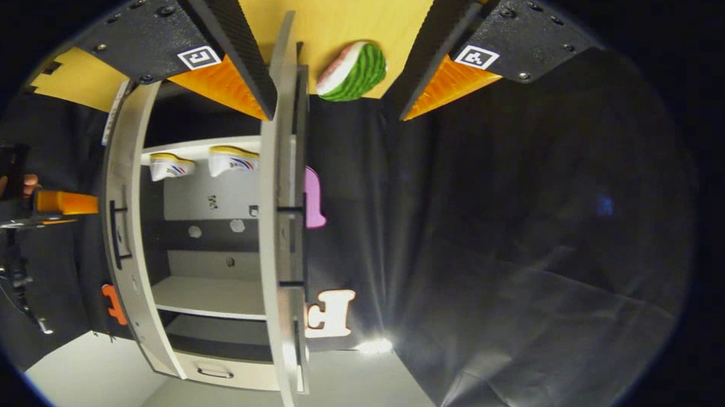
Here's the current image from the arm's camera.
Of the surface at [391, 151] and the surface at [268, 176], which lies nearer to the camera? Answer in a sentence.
Comparing how far the surface at [391, 151] and the surface at [268, 176] are from the camera, the nearer is the surface at [268, 176].
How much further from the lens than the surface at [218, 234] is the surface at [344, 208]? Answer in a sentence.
Measured from the camera, the surface at [344, 208] sits behind the surface at [218, 234] by 12.6 inches.
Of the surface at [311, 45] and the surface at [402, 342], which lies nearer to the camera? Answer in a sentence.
Comparing how far the surface at [311, 45] and the surface at [402, 342] are from the camera, the nearer is the surface at [311, 45].
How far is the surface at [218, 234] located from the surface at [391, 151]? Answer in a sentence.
Going straight from the surface at [218, 234] to the surface at [391, 151] covers 27.3 inches.
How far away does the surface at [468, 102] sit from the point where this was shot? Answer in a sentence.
In this image, the depth of the surface at [468, 102] is roughly 21.7 inches.
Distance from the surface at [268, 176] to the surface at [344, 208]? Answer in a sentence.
The estimated distance from the surface at [268, 176] to the surface at [344, 208] is 29.0 inches.
